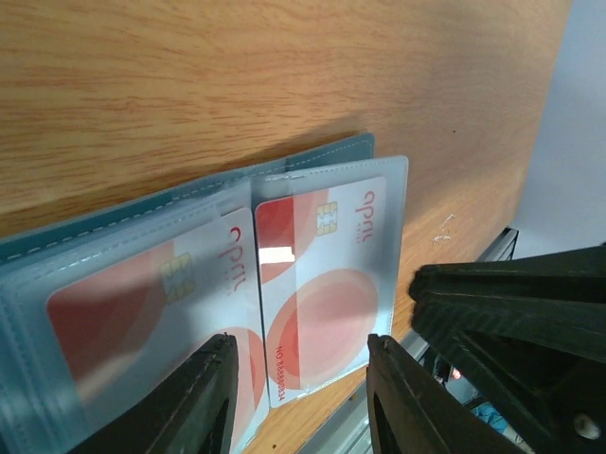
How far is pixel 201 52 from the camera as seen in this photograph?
0.09m

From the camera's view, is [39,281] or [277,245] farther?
[277,245]

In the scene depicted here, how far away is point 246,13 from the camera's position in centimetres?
10.0

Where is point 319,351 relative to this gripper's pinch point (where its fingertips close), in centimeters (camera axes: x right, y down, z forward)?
(0.7, 1.6, 5.0)

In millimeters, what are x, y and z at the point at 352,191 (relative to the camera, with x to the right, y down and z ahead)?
(18, -11, 129)

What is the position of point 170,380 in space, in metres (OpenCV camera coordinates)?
(-0.024, 0.029, 0.068)

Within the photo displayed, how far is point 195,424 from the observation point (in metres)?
0.07

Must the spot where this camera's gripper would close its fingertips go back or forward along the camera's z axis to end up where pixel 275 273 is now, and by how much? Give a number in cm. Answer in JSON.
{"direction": "forward", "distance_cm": 2.4}

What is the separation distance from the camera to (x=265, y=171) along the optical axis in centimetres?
11.6

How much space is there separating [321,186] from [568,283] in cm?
9.6

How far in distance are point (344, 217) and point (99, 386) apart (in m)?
0.09

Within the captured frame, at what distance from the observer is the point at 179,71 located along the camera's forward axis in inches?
3.50

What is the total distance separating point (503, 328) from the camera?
0.12 metres

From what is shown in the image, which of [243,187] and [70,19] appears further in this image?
[243,187]

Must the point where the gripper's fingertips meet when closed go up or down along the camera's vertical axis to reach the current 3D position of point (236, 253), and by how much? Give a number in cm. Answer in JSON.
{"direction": "up", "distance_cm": 2.6}

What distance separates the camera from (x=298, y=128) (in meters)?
0.13

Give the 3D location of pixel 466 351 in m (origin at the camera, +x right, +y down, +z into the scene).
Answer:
(0.057, 0.043, 0.126)

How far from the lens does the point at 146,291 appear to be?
83 millimetres

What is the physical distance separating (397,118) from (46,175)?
15.4 cm

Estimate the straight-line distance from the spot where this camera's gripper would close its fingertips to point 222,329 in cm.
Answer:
2.5

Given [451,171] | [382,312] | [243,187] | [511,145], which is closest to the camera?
[243,187]

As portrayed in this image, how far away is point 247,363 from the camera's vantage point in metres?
0.12

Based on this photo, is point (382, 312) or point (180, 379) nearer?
point (180, 379)

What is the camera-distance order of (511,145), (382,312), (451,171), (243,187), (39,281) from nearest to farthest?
(39,281)
(243,187)
(382,312)
(451,171)
(511,145)

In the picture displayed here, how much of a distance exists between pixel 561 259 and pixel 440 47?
130mm

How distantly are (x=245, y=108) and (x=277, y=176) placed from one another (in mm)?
22

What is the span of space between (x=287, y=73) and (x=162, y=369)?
93 millimetres
